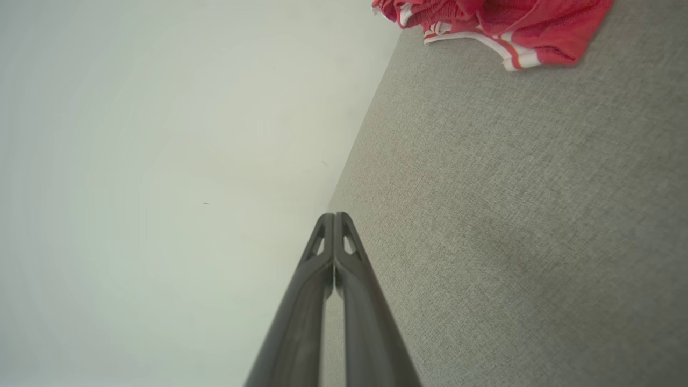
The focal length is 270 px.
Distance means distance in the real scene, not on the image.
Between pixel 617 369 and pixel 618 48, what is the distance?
0.487 feet

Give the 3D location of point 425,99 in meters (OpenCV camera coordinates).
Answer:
(0.084, -0.118, 0.272)

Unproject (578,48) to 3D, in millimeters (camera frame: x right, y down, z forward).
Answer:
(123, -87, 132)

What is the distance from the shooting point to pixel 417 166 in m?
0.255

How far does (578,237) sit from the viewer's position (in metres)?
0.122

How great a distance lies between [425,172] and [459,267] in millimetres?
97

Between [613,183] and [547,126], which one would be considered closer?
[613,183]

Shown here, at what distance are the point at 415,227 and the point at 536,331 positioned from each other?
11.8cm

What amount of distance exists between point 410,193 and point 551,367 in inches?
6.53

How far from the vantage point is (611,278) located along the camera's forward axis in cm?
10.9

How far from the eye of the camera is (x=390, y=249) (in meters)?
0.258

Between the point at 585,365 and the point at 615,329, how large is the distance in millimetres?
21

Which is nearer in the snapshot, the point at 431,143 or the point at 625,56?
the point at 625,56

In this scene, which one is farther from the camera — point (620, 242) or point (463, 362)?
point (463, 362)

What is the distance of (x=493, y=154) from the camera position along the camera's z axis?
17.6cm

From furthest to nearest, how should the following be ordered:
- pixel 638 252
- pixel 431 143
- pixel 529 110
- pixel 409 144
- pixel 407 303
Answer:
pixel 409 144
pixel 431 143
pixel 407 303
pixel 529 110
pixel 638 252

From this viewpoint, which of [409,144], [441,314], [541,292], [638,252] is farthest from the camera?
[409,144]

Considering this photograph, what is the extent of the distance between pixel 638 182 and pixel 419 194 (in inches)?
5.73

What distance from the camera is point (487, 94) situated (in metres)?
0.195

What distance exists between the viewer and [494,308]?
15.2 centimetres

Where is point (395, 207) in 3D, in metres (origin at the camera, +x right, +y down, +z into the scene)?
(0.053, -0.006, 0.273)

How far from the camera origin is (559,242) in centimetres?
12.9

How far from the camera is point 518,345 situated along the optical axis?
136 millimetres
